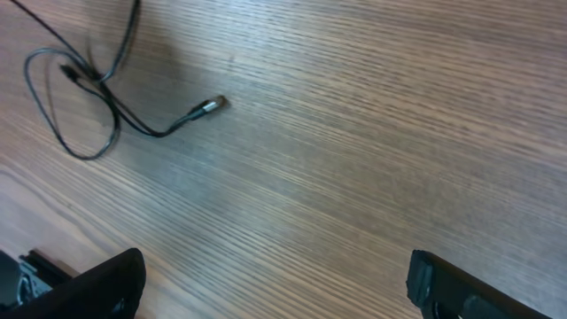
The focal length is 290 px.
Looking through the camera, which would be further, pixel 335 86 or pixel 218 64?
pixel 218 64

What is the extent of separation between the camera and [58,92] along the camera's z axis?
1.009 feet

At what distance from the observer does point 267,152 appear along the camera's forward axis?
0.221 meters

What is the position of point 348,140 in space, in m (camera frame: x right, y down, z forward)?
(0.045, -0.012, 0.193)

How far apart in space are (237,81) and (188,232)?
0.160 m

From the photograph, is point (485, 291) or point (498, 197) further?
point (498, 197)

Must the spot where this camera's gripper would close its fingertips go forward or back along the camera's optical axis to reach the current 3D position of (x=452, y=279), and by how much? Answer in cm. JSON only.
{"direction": "back", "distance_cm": 2.0}

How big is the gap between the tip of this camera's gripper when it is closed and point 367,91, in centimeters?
12.6

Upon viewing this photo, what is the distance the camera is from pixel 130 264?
3.37 inches

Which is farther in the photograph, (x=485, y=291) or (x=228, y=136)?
(x=228, y=136)

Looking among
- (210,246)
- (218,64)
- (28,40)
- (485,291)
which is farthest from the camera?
(28,40)

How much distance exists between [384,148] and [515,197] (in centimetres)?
7.6

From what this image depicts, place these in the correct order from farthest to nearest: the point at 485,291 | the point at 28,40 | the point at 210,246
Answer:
the point at 28,40
the point at 210,246
the point at 485,291

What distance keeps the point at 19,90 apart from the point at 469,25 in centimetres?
44.9

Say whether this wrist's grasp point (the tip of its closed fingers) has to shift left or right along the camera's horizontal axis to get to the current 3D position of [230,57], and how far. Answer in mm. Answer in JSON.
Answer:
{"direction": "left", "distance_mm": 37}

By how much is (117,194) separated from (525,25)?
1.191 ft

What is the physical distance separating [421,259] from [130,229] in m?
0.319

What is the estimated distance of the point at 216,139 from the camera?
237mm

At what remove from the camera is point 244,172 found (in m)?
0.235

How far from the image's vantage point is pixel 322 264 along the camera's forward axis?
0.229 m

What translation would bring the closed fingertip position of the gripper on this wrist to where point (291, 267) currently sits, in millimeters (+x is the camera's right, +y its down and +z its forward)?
(10, 57, 148)

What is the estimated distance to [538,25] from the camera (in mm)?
140

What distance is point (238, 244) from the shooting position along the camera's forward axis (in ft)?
0.853

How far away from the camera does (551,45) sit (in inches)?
5.51

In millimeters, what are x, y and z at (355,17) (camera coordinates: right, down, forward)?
(45, -84, 171)

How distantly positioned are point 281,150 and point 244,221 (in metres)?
0.077

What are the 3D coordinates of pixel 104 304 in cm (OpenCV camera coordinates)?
(-4.6, 3.8, 7.4)
